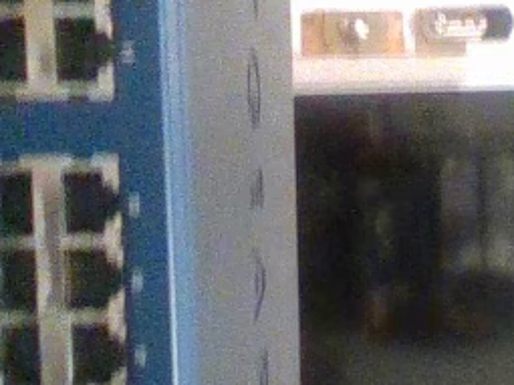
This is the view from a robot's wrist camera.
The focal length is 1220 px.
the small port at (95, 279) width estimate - 1.0 cm.
